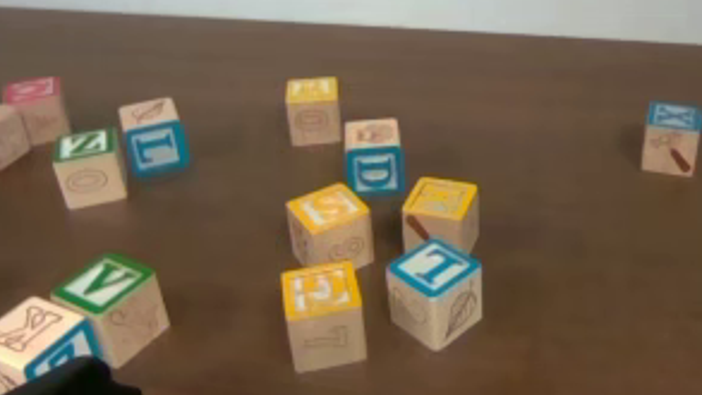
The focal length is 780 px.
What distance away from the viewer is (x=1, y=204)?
1.536ft

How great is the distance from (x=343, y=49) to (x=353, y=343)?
325 mm

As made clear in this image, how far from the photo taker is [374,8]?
634 mm

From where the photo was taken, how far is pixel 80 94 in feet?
1.89

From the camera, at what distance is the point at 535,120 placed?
0.49m

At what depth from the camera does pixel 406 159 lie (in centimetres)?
47.0

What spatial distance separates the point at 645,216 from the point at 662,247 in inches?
1.05

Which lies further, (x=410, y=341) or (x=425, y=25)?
(x=425, y=25)

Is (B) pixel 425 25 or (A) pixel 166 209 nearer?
(A) pixel 166 209

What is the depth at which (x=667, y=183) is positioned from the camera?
42.2 cm

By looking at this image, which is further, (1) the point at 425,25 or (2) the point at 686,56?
(1) the point at 425,25

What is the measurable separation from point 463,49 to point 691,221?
10.13 inches

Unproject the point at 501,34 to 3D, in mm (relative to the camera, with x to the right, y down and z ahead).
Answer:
(122, -131, 611)

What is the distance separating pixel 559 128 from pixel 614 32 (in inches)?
6.07

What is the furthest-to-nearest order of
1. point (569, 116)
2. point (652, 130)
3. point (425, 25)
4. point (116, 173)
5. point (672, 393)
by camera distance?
point (425, 25) > point (569, 116) > point (116, 173) > point (652, 130) > point (672, 393)

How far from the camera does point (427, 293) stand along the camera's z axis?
1.065 ft

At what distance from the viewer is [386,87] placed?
54.8cm

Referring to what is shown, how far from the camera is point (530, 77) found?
21.48 inches

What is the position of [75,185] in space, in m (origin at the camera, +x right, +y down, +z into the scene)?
(-0.144, -0.008, 0.451)

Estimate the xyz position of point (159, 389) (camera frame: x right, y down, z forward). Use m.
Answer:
(-0.074, 0.076, 0.342)

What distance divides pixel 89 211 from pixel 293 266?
5.06 inches

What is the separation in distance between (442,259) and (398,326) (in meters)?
0.04

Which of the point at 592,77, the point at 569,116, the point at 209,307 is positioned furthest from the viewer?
the point at 592,77
